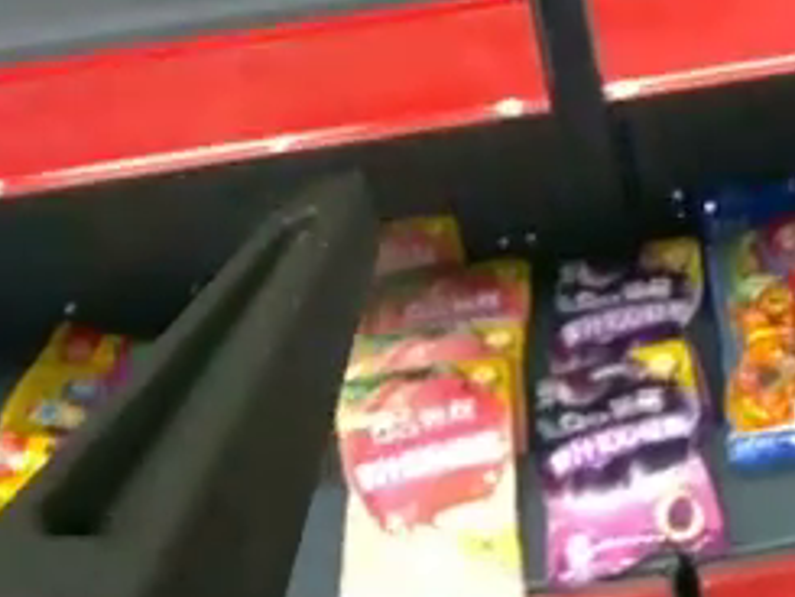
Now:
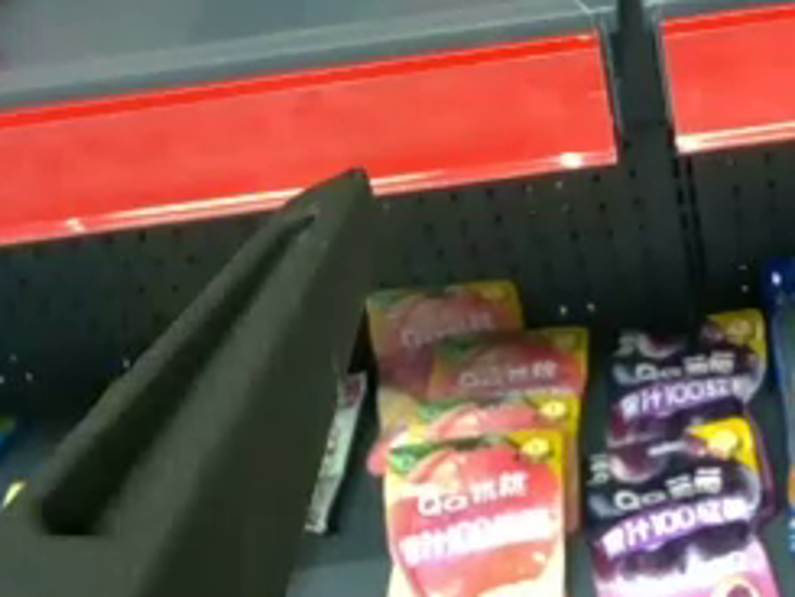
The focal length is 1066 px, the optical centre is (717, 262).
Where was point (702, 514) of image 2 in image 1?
[644, 432]
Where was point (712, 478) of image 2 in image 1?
[653, 398]
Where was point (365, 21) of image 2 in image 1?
out of view
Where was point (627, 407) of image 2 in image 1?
[570, 334]
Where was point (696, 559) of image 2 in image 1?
[639, 474]
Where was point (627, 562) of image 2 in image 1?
[575, 480]
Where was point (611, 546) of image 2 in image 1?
[559, 465]
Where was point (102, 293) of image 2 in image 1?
[43, 240]
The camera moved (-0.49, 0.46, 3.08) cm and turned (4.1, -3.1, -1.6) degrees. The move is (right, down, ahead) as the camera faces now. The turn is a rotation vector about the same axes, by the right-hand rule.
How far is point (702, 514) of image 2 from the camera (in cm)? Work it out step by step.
Same point in image 1: (644, 432)
Lens distortion: small
Without the rotation = (644, 432) rotated by (-4.1, 3.1, 1.6) degrees = (695, 509)
Shift in x = 695 - 702 = -7 px, too small to triangulate
Estimated depth ≈ 64.6 cm
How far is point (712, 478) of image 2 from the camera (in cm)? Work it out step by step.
Same point in image 1: (653, 398)
Lens distortion: small
Without the rotation = (653, 398) rotated by (-4.1, 3.1, 1.6) degrees = (705, 475)
Shift in x = 705 - 712 = -7 px, too small to triangulate
Estimated depth ≈ 66.6 cm
